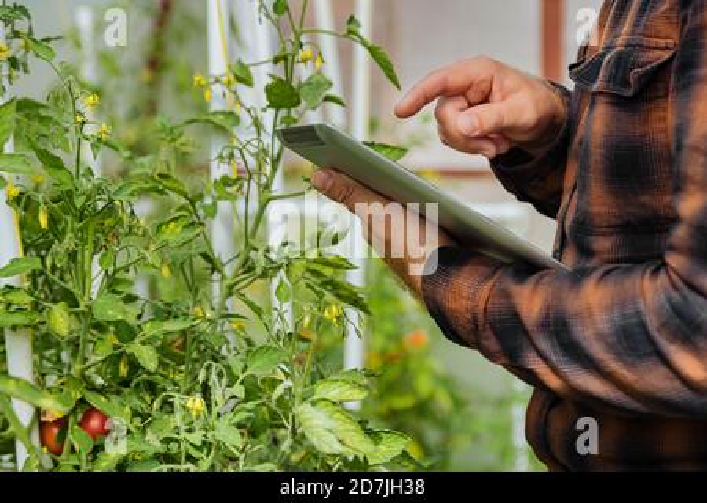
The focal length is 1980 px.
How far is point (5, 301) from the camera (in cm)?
151.2
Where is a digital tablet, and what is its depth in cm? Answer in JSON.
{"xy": [412, 190], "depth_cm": 144.8}
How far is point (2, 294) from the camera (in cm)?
150.9
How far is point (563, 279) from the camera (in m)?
1.443
